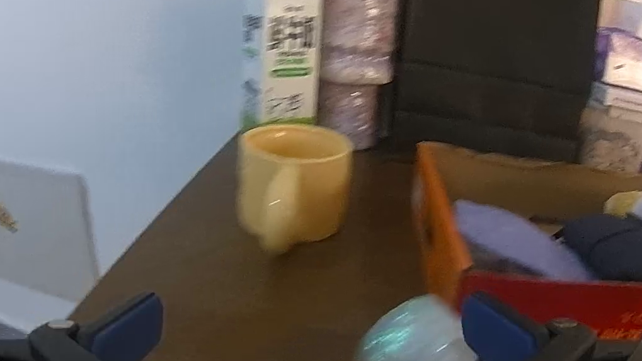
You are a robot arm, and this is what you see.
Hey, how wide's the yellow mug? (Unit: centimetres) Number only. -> 9.8
